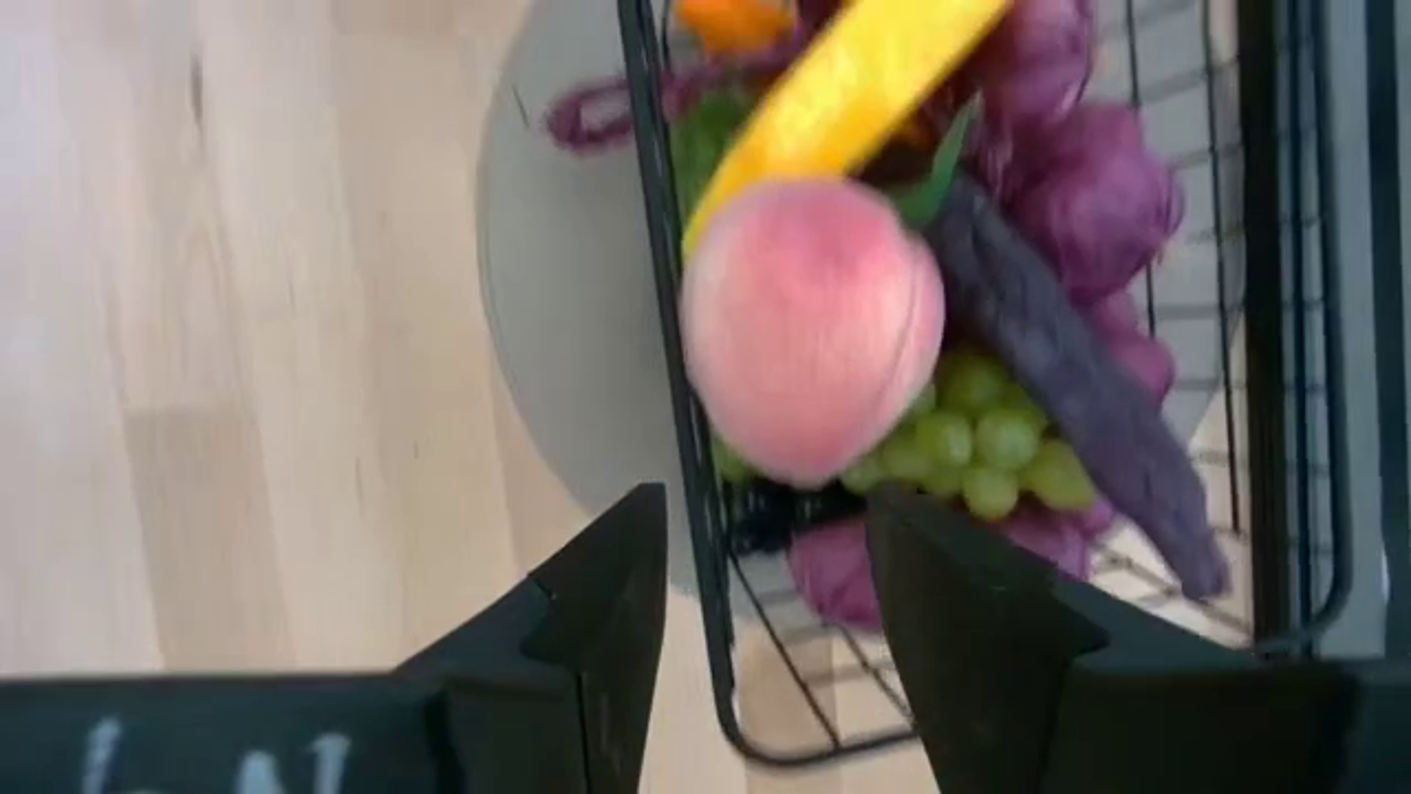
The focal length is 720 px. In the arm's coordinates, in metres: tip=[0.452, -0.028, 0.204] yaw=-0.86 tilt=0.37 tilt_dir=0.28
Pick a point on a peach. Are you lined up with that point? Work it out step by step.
Peach: pixel (810, 290)
Spot straight below the gripper: (691, 456)
Offset right in the image: about 0.023 m
Offset up in the image: about 0.042 m
Image right, in the arm's axes = (cos(yaw), sin(yaw)) = (cos(-0.86), sin(-0.86)) = (0.652, -0.758)
Image up, in the arm's axes = (-sin(yaw), cos(yaw)) = (0.758, 0.652)
Move = offset right * image right + offset up * image up = 0.023 * (0.652, -0.758) + 0.042 * (0.758, 0.652) = (0.047, 0.010) m
Target = tip + move = (0.452, -0.028) + (0.047, 0.010) = (0.499, -0.018) m
Length of the move = sqrt(0.047^2 + 0.010^2) = 0.048 m
Lined up (within 0.02 m)? 0.048 >= 0.02, so no
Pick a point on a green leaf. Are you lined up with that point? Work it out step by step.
Green leaf: pixel (918, 201)
Spot straight below the gripper: (691, 456)
Offset right in the image: about 0.057 m
Offset up in the image: about 0.068 m
Image right, in the arm's axes = (cos(yaw), sin(yaw)) = (cos(-0.86), sin(-0.86)) = (0.652, -0.758)
Image up, in the arm's axes = (-sin(yaw), cos(yaw)) = (0.758, 0.652)
Move = offset right * image right + offset up * image up = 0.057 * (0.652, -0.758) + 0.068 * (0.758, 0.652) = (0.089, 0.001) m
Target = tip + move = (0.452, -0.028) + (0.089, 0.001) = (0.541, -0.027) m
Length of the move = sqrt(0.089^2 + 0.001^2) = 0.089 m
Lined up (within 0.02 m)? 0.089 >= 0.02, so no
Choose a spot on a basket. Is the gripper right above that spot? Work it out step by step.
Basket: pixel (1257, 393)
Spot straight below the gripper: (691, 456)
Offset right in the image: about 0.308 m
Offset up in the image: about 0.015 m
Image right, in the arm's axes = (cos(yaw), sin(yaw)) = (cos(-0.86), sin(-0.86)) = (0.652, -0.758)
Image up, in the arm's axes = (-sin(yaw), cos(yaw)) = (0.758, 0.652)
Move = offset right * image right + offset up * image up = 0.308 * (0.652, -0.758) + 0.015 * (0.758, 0.652) = (0.212, -0.224) m
Target = tip + move = (0.452, -0.028) + (0.212, -0.224) = (0.664, -0.252) m
Length of the move = sqrt(0.212^2 + (-0.224)^2) = 0.308 m
Lined up (within 0.02 m)? 0.308 >= 0.02, so no
